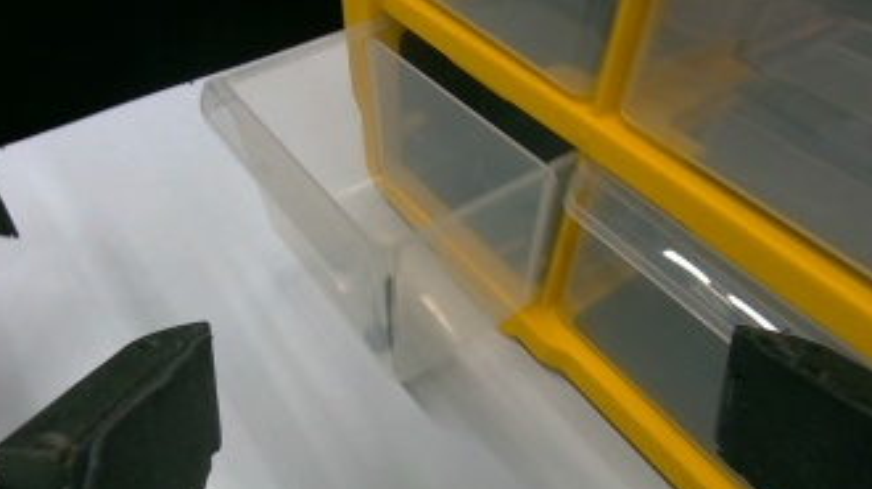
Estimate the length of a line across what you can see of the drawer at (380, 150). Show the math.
Physical size ≈ 14.0 cm
Endpoints: (300, 49), (511, 313)
Size in the image = sqrt((511 - 300)^2 + (313 - 49)^2) = 338 px
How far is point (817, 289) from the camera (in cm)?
13.6
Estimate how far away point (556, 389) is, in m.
0.253
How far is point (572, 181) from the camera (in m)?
0.188
